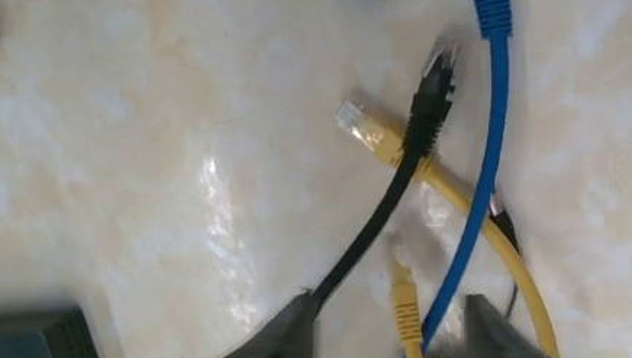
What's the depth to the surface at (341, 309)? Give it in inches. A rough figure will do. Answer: approx. 11 inches
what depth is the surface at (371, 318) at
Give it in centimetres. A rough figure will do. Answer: approx. 27 centimetres
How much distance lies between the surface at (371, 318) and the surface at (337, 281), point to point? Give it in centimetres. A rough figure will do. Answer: approx. 3 centimetres
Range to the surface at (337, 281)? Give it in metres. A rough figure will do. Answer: approx. 0.25 metres
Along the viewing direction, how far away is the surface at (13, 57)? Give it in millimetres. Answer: approx. 300 millimetres
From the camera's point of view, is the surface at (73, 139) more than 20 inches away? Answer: nope
